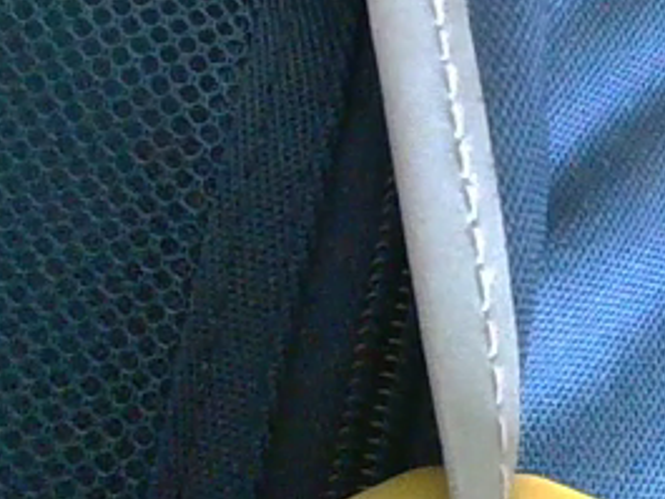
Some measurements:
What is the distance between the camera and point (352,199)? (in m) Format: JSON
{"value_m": 0.103}
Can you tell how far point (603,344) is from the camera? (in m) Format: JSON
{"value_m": 0.107}
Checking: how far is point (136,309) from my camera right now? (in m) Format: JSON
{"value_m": 0.099}
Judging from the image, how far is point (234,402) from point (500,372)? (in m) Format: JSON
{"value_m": 0.030}
